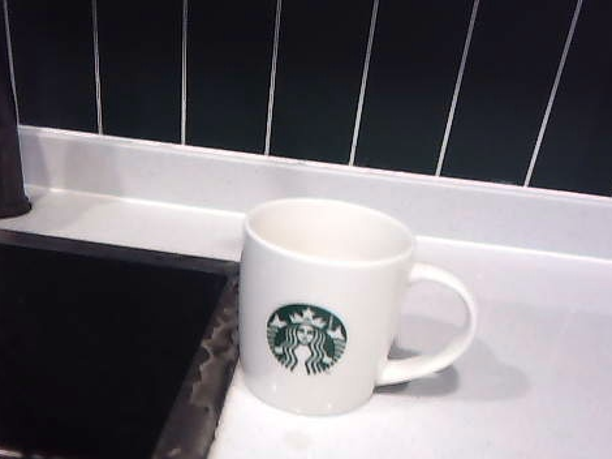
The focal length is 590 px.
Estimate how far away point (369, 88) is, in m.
0.504
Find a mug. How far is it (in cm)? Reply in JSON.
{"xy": [327, 270], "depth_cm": 26.2}
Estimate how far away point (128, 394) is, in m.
0.493
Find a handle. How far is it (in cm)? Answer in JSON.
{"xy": [400, 370], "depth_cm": 31.8}
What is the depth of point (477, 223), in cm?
53.3
